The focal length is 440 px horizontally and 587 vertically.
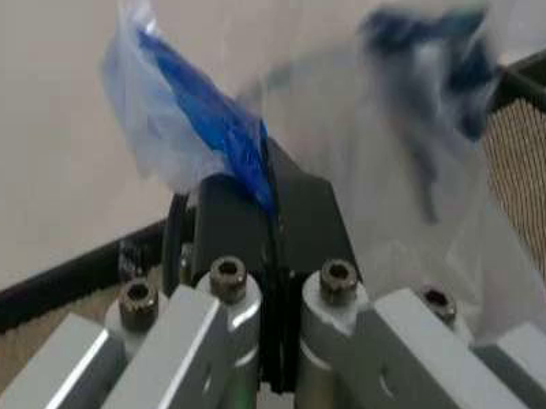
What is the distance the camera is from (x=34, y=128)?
1.354ft

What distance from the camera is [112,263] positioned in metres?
0.53

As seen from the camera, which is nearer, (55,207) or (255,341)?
(255,341)

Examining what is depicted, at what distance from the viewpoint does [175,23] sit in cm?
41.4

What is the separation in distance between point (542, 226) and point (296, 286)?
0.54 metres

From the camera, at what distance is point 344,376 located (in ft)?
0.30

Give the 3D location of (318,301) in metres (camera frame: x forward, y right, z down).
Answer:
(0.094, 0.009, 0.015)

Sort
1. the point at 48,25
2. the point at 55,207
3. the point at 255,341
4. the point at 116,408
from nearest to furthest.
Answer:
the point at 116,408, the point at 255,341, the point at 48,25, the point at 55,207

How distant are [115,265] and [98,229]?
0.147 feet

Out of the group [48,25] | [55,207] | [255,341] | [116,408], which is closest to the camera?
[116,408]

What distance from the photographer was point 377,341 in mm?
82

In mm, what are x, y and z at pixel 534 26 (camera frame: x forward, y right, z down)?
(602, 334, -174)

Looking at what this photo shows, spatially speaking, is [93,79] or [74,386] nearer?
[74,386]

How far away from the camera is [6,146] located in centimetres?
41.0

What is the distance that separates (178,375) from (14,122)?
0.42 m

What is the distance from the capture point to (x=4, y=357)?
1.655 ft

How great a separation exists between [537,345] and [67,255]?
0.52 m

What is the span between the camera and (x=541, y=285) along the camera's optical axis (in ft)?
1.66

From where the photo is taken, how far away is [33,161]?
16.94 inches

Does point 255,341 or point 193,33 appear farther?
point 193,33

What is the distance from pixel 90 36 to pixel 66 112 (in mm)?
67

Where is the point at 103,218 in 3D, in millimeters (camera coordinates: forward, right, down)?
(501, -201, 13)
